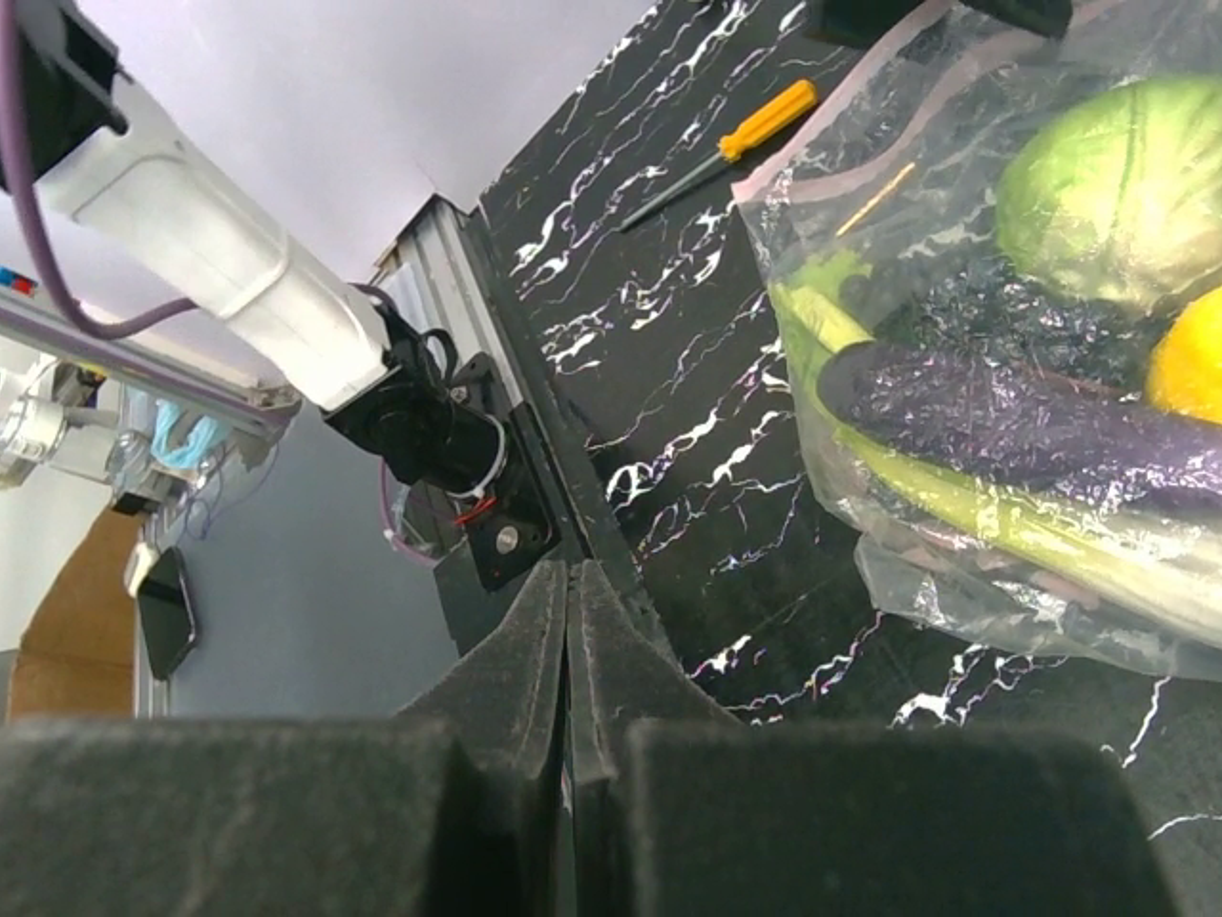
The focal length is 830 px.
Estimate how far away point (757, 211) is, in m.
0.47
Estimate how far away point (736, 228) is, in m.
0.54
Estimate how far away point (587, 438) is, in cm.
56.5
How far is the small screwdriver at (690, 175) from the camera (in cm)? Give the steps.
Physical span ~ 16.2 cm
Edges: (620, 226), (815, 87)
Span in the image = sqrt((815 - 620)**2 + (226 - 87)**2) = 239 px
Distance = focal length * physical span / span in the image = 830 * 16.2 / 239 = 56.3 cm
